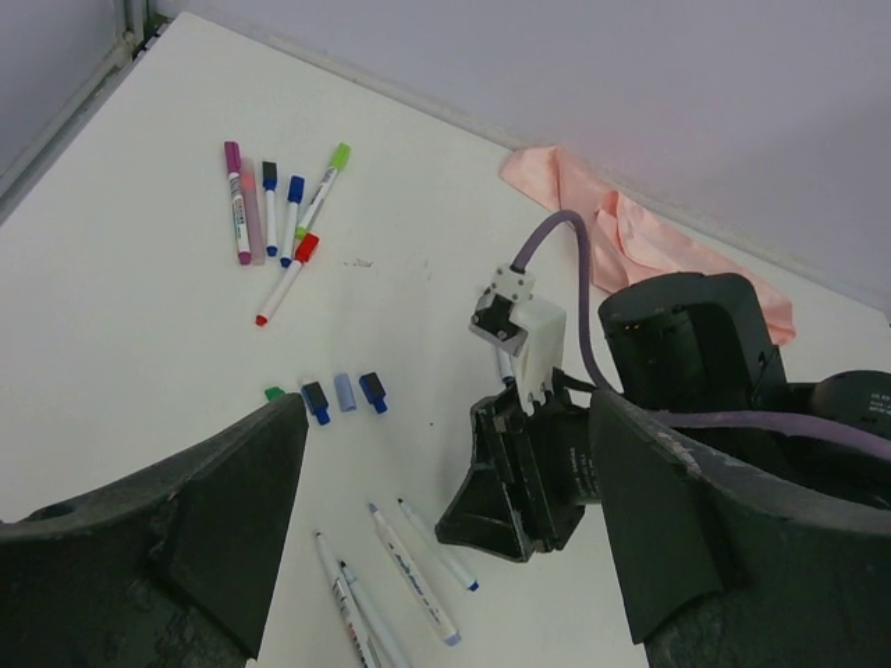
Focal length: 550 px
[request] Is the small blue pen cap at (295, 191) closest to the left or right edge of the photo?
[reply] left
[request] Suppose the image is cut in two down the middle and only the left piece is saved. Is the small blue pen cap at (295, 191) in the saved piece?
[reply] yes
